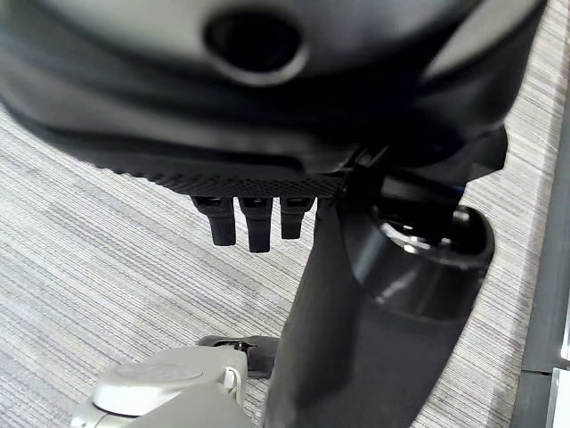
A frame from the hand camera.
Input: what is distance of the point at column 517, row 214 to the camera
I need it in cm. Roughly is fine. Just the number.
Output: 69
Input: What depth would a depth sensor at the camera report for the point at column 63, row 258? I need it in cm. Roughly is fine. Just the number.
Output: 48
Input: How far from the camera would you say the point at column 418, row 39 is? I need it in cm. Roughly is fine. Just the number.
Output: 4
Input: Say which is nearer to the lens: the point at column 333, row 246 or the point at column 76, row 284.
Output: point at column 333, row 246
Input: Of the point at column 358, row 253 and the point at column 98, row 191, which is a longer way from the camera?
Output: point at column 98, row 191
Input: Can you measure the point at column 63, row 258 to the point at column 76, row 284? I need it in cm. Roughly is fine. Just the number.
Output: 6
